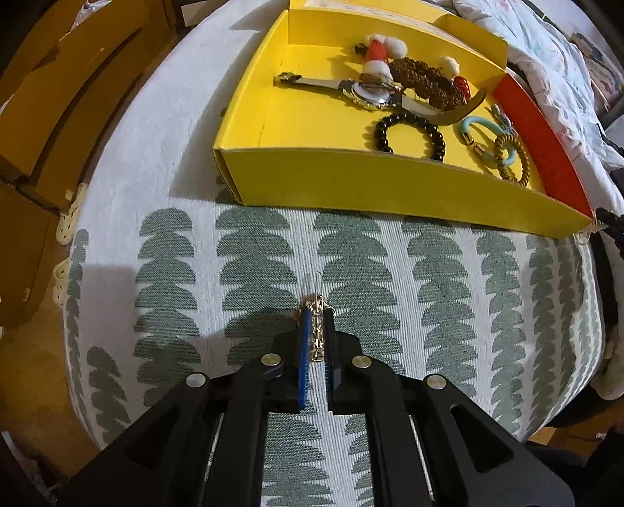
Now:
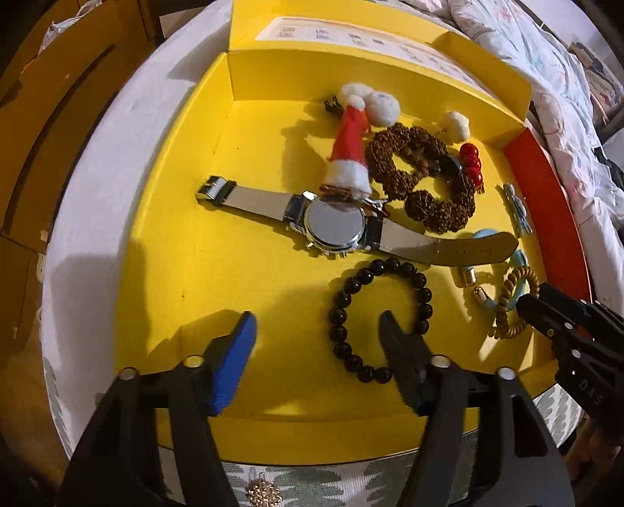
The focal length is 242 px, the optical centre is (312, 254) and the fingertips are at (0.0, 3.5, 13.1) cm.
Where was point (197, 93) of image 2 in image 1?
[274, 28]
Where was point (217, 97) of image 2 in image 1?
[282, 37]
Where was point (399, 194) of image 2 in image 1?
[410, 81]
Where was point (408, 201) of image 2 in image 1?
[416, 86]
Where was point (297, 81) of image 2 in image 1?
[334, 33]
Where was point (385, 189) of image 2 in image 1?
[401, 82]
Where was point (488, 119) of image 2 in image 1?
[476, 67]
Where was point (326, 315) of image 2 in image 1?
[371, 136]
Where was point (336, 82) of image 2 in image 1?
[362, 35]
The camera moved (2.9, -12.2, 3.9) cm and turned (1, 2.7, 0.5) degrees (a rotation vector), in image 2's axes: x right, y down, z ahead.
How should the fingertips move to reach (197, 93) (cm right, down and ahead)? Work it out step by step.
Match in image 1: (274, 28)
Lens distortion: too large to triangulate
Depth by eye: about 11.4 cm
Right of the camera: about -7.3 cm
Down from the camera: about -10.1 cm
From the fingertips = (right, down, depth) - fingertips = (-7.3, -10.1, 11.4) - (0.0, 3.5, 13.1) = (-7.3, -13.6, -1.7) cm
Would the fingertips close on that exact spot? no
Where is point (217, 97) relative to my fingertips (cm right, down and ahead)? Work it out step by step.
Match in image 1: (282, 37)
Lens distortion: too large to triangulate
Depth by eye: about 14.6 cm
Right of the camera: about -7.3 cm
Down from the camera: about -12.0 cm
From the fingertips = (right, down, depth) - fingertips = (-7.3, -12.0, 14.6) - (0.0, 3.5, 13.1) = (-7.3, -15.5, 1.5) cm
Would the fingertips close on that exact spot? no
